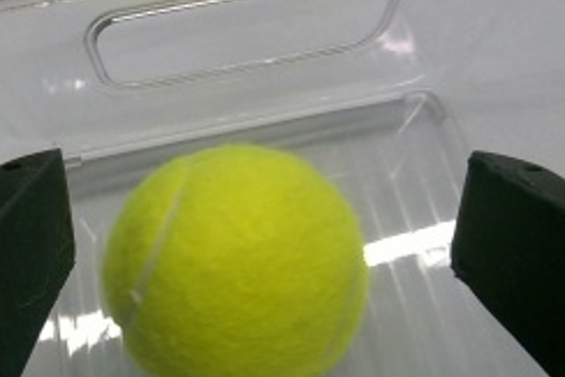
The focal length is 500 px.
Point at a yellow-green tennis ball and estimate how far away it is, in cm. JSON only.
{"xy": [237, 269], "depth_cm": 10.1}
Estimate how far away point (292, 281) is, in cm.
10.4
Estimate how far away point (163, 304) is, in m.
0.10
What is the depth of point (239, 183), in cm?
10.8
